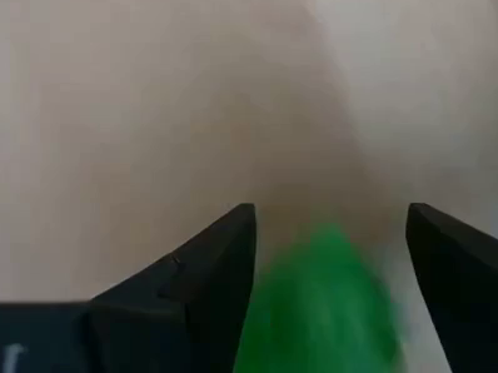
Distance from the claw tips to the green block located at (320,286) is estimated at 0.021 m.
